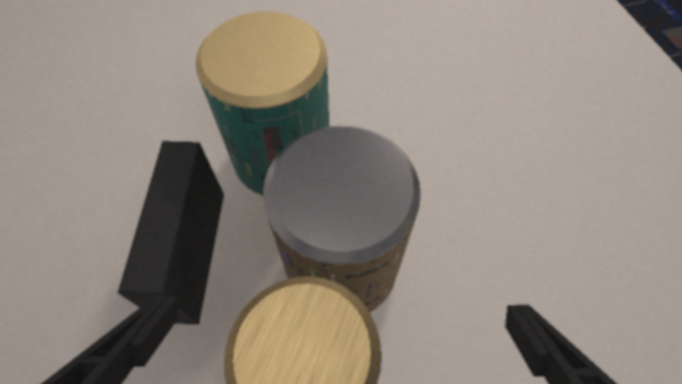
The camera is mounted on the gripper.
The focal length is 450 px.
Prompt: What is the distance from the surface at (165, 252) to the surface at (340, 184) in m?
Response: 0.102

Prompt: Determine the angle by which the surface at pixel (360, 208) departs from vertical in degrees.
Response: 90

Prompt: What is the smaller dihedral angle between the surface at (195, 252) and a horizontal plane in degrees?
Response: 90

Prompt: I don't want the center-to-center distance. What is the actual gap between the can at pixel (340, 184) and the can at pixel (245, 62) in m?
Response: 0.023

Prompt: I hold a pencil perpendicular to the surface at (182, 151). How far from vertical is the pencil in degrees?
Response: 0

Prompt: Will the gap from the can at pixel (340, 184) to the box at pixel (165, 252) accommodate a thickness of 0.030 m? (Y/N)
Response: Y.

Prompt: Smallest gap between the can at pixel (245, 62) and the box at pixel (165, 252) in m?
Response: 0.014

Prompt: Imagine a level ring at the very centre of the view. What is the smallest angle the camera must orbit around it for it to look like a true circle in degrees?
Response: 29

